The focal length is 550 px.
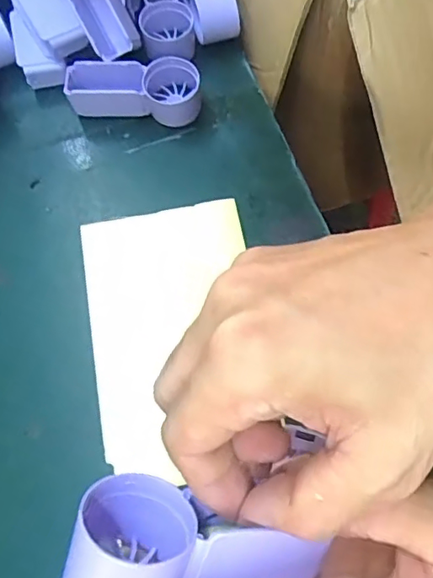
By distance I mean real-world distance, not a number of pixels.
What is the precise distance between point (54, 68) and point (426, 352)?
0.351m

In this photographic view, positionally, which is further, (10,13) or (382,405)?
(10,13)

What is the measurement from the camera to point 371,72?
31.8 cm

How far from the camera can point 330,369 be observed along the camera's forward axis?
0.152m

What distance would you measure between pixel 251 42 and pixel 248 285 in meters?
0.311

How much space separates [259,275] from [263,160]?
9.24 inches

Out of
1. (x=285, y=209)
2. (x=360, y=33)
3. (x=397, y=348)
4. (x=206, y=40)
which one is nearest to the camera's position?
(x=397, y=348)

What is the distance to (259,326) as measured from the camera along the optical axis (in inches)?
6.16

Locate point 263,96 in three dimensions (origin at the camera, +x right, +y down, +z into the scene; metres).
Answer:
(0.036, -0.147, 0.411)

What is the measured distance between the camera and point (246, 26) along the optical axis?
1.362ft

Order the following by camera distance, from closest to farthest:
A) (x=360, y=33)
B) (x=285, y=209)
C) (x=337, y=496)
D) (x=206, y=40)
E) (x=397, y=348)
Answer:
(x=397, y=348) → (x=337, y=496) → (x=360, y=33) → (x=285, y=209) → (x=206, y=40)

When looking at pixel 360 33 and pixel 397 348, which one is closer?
pixel 397 348

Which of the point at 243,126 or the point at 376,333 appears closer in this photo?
the point at 376,333

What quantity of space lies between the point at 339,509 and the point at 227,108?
31.2 centimetres

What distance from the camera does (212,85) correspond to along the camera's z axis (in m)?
0.415

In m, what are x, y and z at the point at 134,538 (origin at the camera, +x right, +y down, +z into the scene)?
(-0.030, 0.093, 0.219)

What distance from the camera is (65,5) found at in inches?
14.56

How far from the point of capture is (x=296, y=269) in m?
0.172

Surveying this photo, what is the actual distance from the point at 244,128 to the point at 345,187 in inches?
9.74

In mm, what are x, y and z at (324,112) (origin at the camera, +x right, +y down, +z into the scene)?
(95, -155, 468)

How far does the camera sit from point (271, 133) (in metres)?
0.397

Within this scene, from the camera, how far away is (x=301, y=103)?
0.454 m

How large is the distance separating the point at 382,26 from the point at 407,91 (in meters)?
0.042
